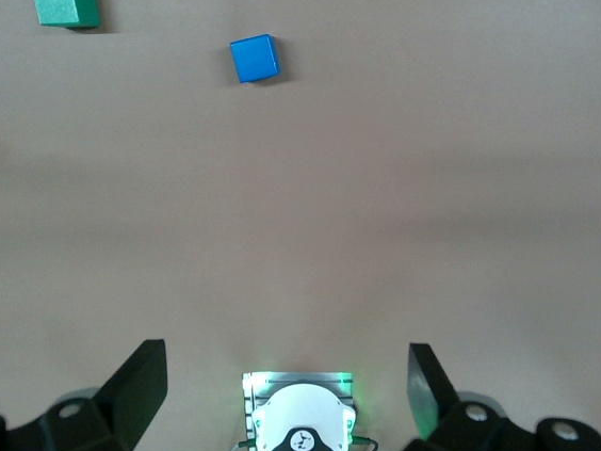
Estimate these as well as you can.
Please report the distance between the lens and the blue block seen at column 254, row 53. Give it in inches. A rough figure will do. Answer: 20 inches.
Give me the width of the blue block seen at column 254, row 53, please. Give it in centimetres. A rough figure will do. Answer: 5 centimetres.
